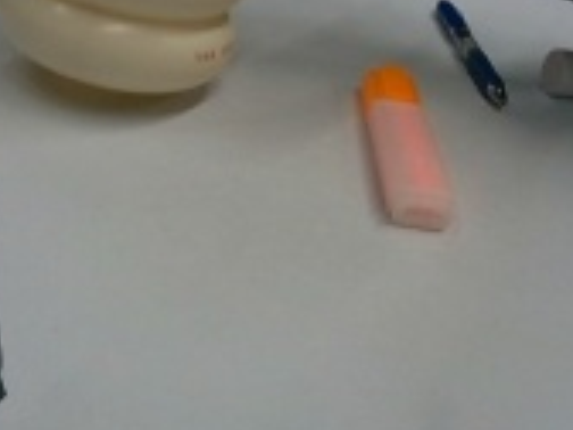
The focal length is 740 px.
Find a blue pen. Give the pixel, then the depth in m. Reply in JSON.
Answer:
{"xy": [468, 52], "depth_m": 0.434}

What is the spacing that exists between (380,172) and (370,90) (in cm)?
6.6

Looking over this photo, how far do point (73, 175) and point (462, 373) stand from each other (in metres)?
0.15

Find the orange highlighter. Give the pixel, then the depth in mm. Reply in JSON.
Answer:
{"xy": [404, 148], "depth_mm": 307}

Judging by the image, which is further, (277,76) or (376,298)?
(277,76)

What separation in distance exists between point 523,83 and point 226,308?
0.903ft

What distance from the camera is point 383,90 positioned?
1.141ft

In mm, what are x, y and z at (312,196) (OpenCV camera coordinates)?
(10, -7, 292)

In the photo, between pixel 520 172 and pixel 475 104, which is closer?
pixel 520 172

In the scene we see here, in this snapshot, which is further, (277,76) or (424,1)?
(424,1)

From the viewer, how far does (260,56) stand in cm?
39.4

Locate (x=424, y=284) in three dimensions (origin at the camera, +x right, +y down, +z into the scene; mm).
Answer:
(48, 24, 260)

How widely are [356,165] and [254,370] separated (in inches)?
5.13

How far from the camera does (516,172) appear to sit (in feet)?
1.12

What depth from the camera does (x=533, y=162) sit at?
35.0 centimetres

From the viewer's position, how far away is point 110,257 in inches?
9.54

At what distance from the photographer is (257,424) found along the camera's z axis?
0.649 feet

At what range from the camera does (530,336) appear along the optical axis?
247 millimetres

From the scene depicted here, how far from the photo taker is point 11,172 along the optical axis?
10.65 inches
